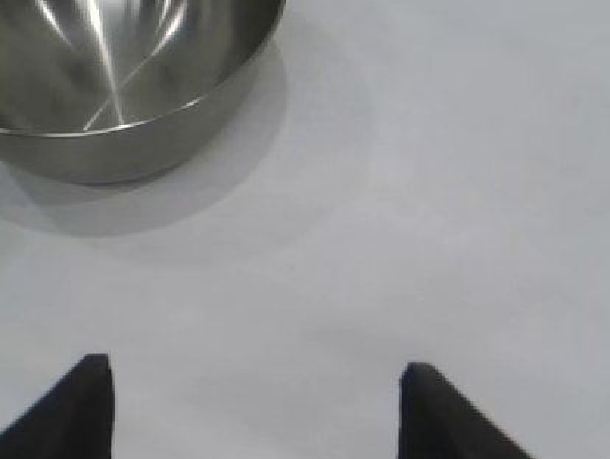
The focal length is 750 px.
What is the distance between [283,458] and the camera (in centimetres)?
26.2

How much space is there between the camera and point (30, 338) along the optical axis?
0.928 feet

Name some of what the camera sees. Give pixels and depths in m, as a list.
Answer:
- rice container (84, 11): 0.375 m

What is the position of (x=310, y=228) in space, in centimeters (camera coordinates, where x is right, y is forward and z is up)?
(0.2, 31.6, 0.1)

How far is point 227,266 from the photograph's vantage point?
304mm

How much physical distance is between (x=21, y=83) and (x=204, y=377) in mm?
172

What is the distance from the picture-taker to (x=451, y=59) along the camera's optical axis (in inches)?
14.82

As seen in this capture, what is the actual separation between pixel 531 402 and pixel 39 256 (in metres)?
0.197

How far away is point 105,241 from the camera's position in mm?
308

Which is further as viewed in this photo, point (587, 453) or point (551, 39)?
point (551, 39)

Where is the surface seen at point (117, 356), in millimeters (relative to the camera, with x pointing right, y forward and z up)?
(-70, 281, -48)

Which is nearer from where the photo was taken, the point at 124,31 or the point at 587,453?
the point at 587,453

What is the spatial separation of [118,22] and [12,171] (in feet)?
0.327

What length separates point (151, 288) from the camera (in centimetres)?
29.7

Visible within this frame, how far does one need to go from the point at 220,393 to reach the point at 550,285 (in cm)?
13.6

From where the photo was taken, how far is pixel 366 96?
36.0 centimetres

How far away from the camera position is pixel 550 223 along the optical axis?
12.70 inches

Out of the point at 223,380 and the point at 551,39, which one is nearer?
the point at 223,380
